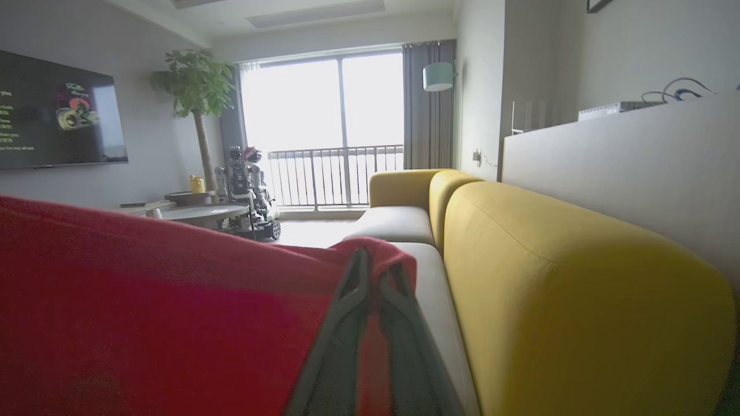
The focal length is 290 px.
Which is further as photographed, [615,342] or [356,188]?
[356,188]

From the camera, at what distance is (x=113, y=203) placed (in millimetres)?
2416

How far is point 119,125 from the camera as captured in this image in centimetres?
240.6

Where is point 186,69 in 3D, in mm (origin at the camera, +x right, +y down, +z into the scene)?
(-1887, -1664, 2838)

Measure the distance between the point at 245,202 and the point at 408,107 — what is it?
2.196 meters

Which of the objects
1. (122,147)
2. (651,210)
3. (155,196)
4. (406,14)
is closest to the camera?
(651,210)

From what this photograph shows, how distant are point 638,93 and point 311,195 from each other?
368.3cm

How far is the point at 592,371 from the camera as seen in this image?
0.404 meters

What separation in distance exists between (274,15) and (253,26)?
1.275 feet

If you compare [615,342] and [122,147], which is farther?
[122,147]

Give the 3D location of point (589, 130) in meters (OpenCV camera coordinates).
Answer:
(0.618, -0.289, 0.792)

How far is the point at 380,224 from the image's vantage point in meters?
1.966

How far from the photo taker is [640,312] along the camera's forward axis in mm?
373

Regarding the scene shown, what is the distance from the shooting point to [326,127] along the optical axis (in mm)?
3876

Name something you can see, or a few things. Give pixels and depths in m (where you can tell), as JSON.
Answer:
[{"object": "yellow sofa", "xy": [578, 289], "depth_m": 0.402}, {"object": "TV", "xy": [58, 110], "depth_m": 1.919}, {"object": "garment", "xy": [145, 301]}]

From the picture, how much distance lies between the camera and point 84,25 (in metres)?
2.100

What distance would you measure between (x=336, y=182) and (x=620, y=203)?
3601 millimetres

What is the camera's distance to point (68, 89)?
77.73 inches
